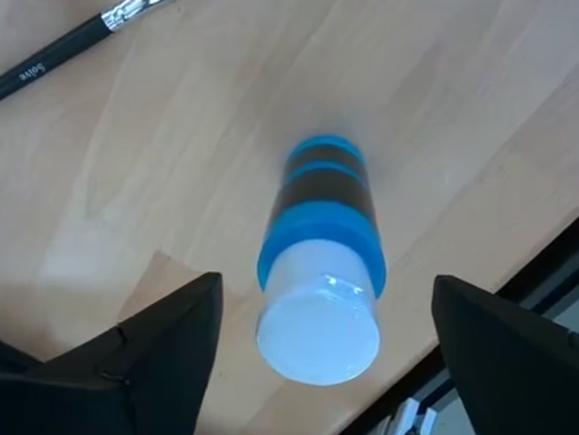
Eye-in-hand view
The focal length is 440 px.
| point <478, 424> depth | 3in |
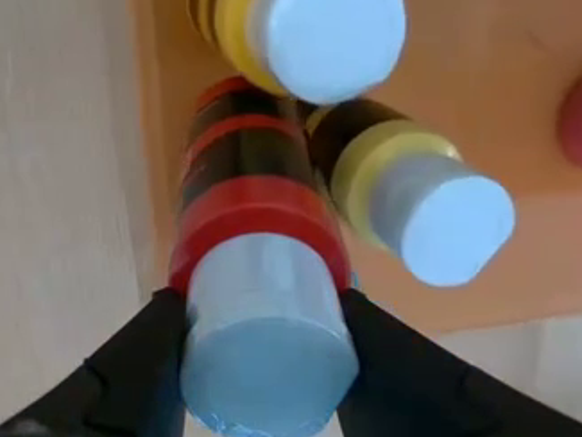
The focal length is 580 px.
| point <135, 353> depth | 3in |
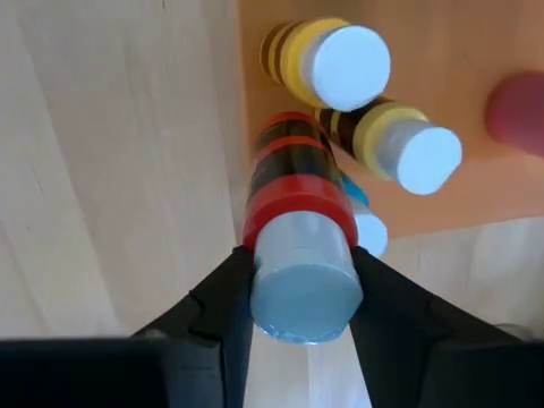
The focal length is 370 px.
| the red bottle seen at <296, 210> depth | 4in |
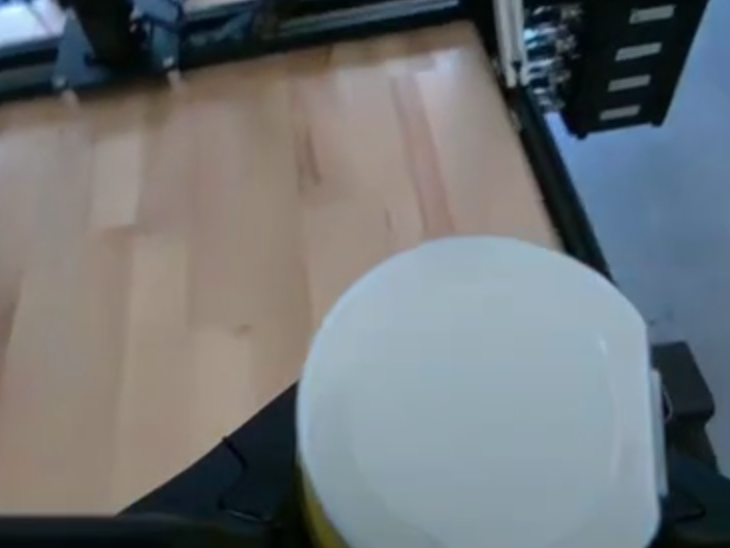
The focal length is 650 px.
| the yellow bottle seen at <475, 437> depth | 2in |
